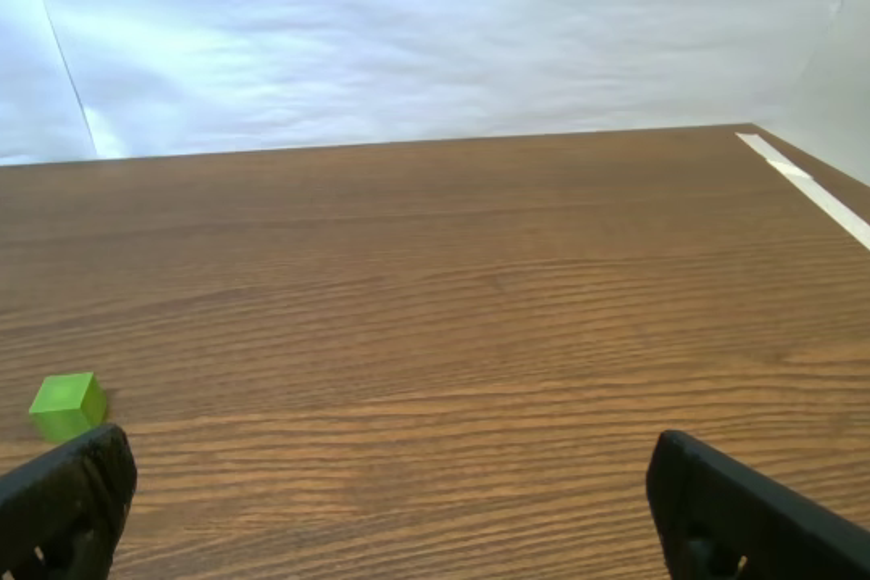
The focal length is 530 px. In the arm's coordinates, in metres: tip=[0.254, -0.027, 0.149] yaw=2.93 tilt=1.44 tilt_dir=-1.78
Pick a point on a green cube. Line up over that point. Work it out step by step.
Green cube: pixel (70, 405)
Spot straight below the gripper: below the image
Gap right in the image ≈ -0.177 m
Gap up in the image ≈ 0.131 m
Image right, in the arm's axes = (cos(yaw), sin(yaw)) = (cos(2.93), sin(2.93)) = (-0.978, 0.210)
Image up, in the arm's axes = (-sin(yaw), cos(yaw)) = (-0.210, -0.978)
Move = gap right × image right + gap up × image up = -0.177 × (-0.978, 0.210) + 0.131 × (-0.210, -0.978) = (0.146, -0.165) m
Goal = tip + move = (0.254, -0.027) + (0.146, -0.165) = (0.400, -0.192) m
Distance to move = √(0.146² + (-0.165)²) = 0.220 m
Lined up to begin with (within 0.02 m)? 0.220 ≥ 0.02, so no
